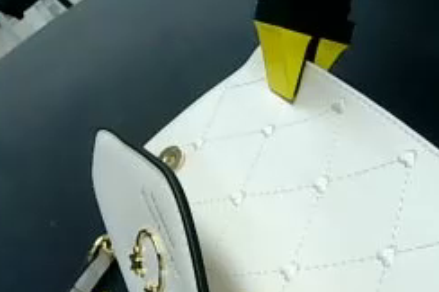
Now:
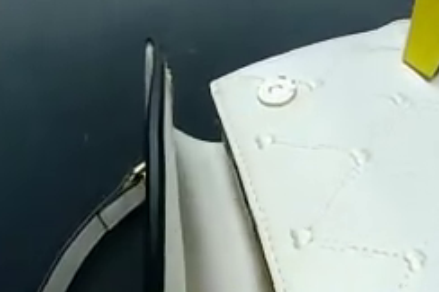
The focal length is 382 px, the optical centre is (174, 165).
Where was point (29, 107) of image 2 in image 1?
[8, 209]
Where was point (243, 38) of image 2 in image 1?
[161, 94]
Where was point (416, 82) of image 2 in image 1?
[281, 106]
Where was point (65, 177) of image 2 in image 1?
[46, 262]
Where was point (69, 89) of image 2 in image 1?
[34, 185]
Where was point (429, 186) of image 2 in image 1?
[293, 203]
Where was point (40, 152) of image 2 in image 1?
[24, 246]
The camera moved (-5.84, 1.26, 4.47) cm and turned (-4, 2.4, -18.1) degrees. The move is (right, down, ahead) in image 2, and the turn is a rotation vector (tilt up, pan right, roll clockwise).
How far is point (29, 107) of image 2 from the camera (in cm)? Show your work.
In image 1: (8, 209)
Lens distortion: too large to triangulate
Depth by eye ~ 29.6 cm
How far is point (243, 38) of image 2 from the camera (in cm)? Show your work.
In image 1: (161, 94)
Lens distortion: too large to triangulate
Depth by eye ~ 29.9 cm
